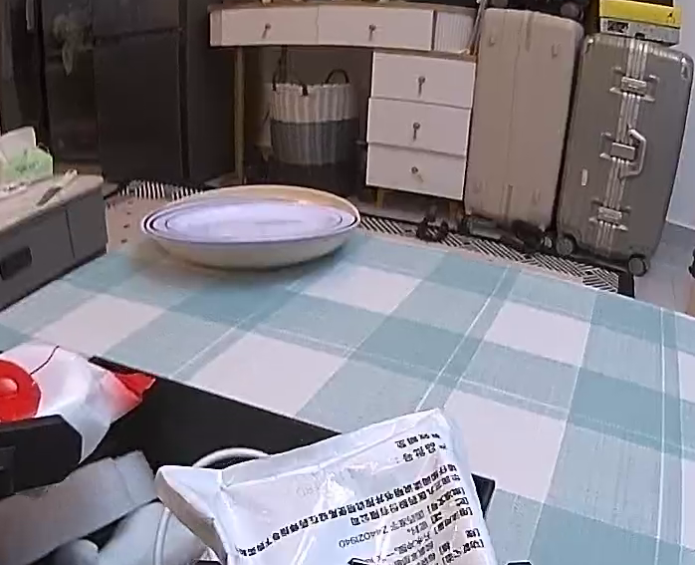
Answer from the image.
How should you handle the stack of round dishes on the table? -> Grip the stack gently and keep it level so the dishes don't slide or chip.
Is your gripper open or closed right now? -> I can't tell from this view.
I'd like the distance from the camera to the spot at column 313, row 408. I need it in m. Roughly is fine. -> 0.3
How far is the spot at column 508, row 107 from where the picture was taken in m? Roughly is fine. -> 1.8
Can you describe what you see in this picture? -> A table with a teal and white checked cloth holds a stack of round dishes, a black box with items in it and a white printed pouch, with drawers, a basket and two suitcases in the background.
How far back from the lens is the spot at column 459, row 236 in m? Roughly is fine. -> 2.0
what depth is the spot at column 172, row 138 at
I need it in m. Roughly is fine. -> 2.3
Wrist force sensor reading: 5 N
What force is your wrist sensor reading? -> 5 N
